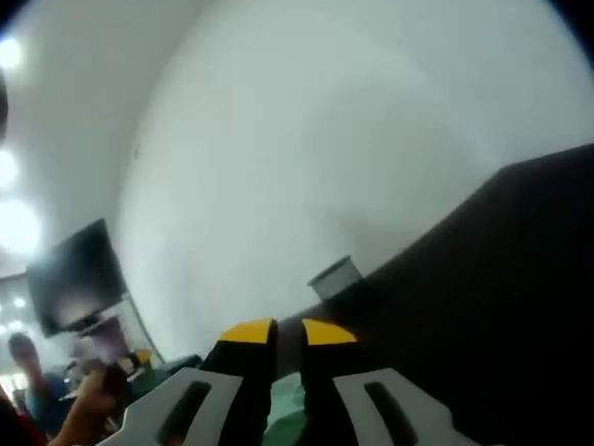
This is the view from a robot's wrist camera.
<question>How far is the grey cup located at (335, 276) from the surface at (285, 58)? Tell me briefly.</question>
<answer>Best guess: 71.7 cm.</answer>
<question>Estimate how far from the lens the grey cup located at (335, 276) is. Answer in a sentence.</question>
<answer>The grey cup located at (335, 276) sits about 33.1 cm away.</answer>
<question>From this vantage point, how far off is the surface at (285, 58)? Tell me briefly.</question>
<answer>Looks like 59.7 cm.</answer>
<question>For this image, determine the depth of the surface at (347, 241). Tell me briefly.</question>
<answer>Depth: 61.7 cm.</answer>
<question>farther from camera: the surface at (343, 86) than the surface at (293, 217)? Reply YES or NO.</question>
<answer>NO</answer>
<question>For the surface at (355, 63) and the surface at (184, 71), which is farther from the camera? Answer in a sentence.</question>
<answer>The surface at (184, 71) is the more distant one.</answer>
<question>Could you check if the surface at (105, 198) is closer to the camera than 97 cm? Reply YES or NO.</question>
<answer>NO</answer>
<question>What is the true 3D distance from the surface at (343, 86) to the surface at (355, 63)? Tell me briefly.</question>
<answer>Roughly 8.8 cm in a straight line.</answer>
